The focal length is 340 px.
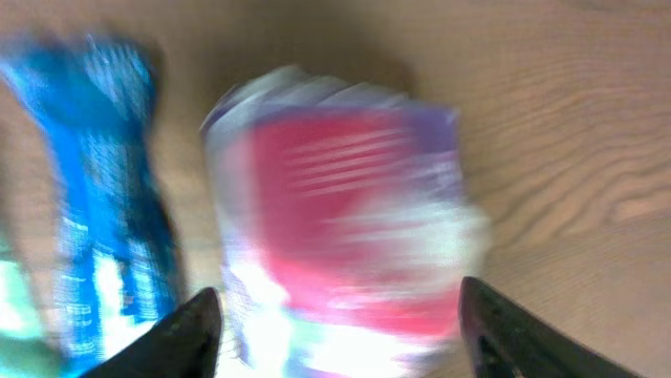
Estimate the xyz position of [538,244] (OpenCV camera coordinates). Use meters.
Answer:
(0.172, 0.047, 0.282)

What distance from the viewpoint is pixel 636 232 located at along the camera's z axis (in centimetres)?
32.8

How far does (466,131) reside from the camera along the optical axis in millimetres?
255

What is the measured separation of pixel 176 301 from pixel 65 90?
0.121 meters

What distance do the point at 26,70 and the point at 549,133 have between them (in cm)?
35.3

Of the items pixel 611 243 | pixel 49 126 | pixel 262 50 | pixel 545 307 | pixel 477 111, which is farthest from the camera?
pixel 611 243

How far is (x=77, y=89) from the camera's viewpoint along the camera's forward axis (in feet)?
0.541

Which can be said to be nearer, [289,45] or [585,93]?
[289,45]

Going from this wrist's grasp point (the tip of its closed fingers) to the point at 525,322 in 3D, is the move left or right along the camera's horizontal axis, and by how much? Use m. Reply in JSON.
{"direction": "right", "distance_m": 0.040}

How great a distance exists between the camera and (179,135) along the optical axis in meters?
0.188

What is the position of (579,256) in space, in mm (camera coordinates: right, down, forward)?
(219, 61, 300)

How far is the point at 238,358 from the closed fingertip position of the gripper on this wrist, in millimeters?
135

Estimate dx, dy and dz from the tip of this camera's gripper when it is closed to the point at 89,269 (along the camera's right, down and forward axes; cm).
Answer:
(-12.3, 0.7, 7.6)

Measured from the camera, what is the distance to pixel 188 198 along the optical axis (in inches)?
7.47

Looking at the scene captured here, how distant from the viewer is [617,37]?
0.314m

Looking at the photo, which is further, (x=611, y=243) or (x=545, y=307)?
(x=611, y=243)

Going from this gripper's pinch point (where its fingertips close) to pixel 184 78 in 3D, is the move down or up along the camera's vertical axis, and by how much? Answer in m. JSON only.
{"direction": "up", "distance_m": 0.095}

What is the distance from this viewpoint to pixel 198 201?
19.1cm

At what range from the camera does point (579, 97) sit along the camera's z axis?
297 millimetres

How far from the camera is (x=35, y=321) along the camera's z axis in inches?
6.54

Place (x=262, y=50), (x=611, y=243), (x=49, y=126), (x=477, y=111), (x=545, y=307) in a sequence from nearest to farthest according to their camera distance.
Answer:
(x=49, y=126), (x=262, y=50), (x=477, y=111), (x=545, y=307), (x=611, y=243)

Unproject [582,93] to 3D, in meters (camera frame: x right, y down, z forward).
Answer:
(0.222, -0.083, 0.299)

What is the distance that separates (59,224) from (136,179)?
0.042 metres

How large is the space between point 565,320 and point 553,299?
2.6cm

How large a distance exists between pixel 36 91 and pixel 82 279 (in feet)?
0.309

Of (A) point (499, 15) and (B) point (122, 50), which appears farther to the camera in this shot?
(A) point (499, 15)

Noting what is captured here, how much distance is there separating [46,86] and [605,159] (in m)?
0.417
